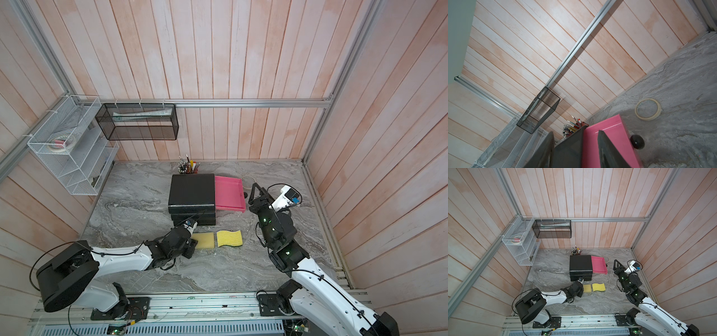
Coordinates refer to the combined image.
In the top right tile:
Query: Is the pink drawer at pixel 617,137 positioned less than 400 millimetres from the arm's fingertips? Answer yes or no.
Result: yes
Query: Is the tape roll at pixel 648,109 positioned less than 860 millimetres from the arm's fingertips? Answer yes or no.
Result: yes
